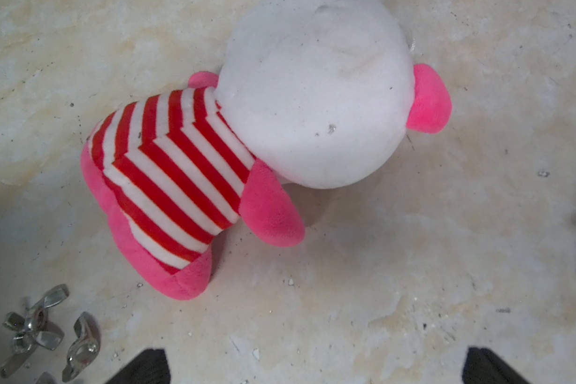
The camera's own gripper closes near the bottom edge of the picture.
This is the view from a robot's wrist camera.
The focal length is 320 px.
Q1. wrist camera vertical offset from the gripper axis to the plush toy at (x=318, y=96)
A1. up by 0.058 meters

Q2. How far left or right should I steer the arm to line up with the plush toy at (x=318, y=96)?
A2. right by 0.006 meters

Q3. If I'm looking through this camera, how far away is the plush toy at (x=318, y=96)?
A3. 0.146 meters

